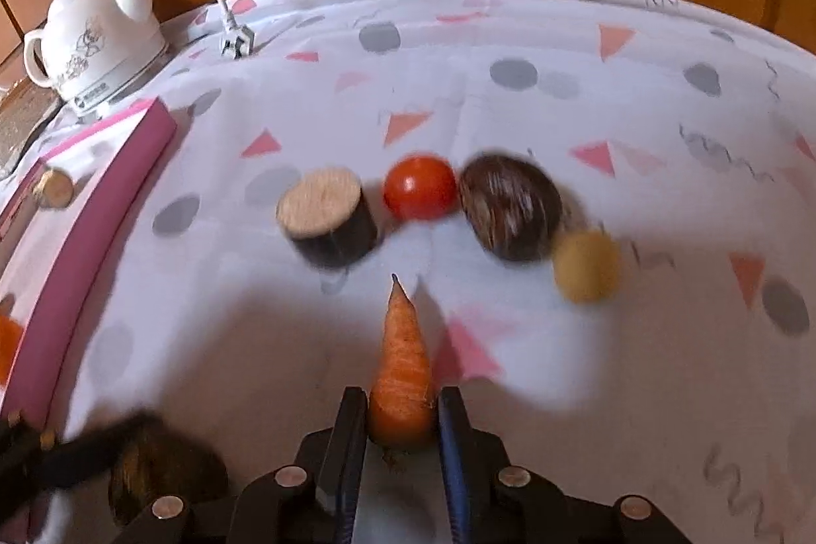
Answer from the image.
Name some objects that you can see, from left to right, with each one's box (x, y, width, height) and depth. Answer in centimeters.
1. eggplant piece: [276, 167, 102, 102], 14.5 cm
2. red tomato: [383, 155, 74, 65], 15.5 cm
3. yellow round potato: [551, 230, 69, 73], 12.8 cm

